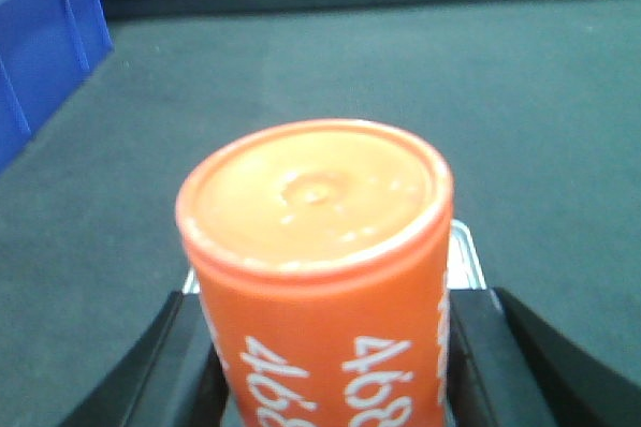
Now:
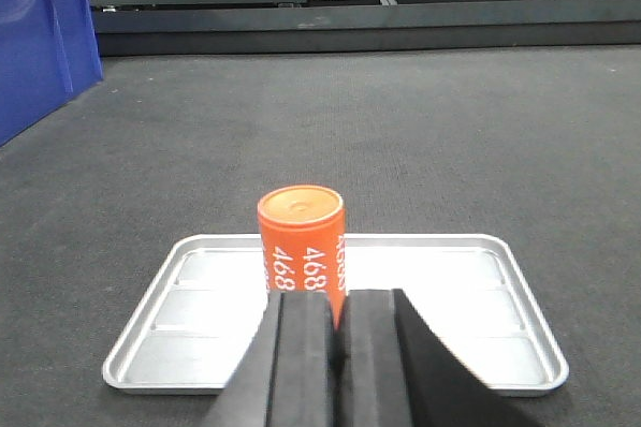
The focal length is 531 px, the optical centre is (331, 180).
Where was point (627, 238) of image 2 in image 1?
[569, 218]
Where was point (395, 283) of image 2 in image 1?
hidden
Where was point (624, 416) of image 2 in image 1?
hidden
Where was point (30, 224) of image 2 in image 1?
[82, 216]
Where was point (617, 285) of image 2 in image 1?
[553, 262]
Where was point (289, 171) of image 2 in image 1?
hidden
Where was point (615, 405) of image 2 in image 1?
hidden
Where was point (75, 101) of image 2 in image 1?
[92, 78]
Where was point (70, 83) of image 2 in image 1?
[86, 62]
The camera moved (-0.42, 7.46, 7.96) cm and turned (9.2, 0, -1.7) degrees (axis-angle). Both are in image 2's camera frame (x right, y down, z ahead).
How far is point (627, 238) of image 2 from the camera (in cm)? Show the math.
In image 1: (569, 218)
Lens distortion: small
Corrected for the turn = (569, 218) rotated by (-9.2, 0, 1.7) degrees = (573, 313)
Shift in y = 313 − 238 = 75 px
Pixels from centre = 313 − 180 = 133 px
Depth = (focal length × move down − pixels from centre × move ahead) / shift = (531 × 7.46 − 133 × 7.96) / 75 = (3961.26 − 1058.68) / 75 = 2902.58 / 75 = 38.7 cm
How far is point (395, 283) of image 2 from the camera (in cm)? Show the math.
In image 1: hidden, so can't triangulate
Depth by eye ≈ 34.8 cm
